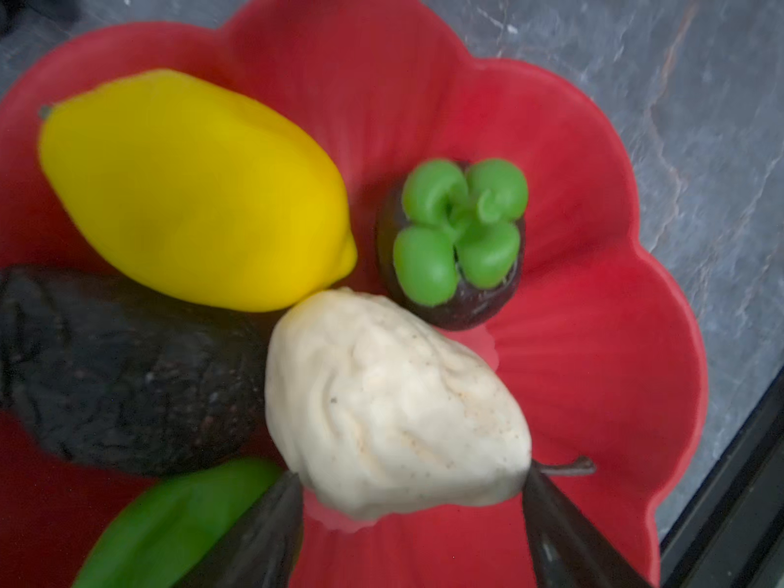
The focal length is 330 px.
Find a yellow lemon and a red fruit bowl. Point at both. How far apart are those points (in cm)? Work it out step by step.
Yellow lemon: at (190, 187), depth ≈ 8.5 cm
Red fruit bowl: at (609, 356), depth ≈ 13.5 cm
Offset across the image ≈ 14.7 cm
Depth offset = 13.5 - 8.5 = 5.0 cm
Total distance = √(offset across the image² + depth offset²) = √(14.7² + 5.0²) = 15.5 cm
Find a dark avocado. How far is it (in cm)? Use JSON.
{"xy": [109, 366], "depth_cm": 8.8}
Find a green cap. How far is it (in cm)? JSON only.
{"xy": [459, 224], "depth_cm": 10.2}
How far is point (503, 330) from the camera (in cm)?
15.9
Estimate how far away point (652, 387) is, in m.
0.126
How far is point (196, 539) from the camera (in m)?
0.094
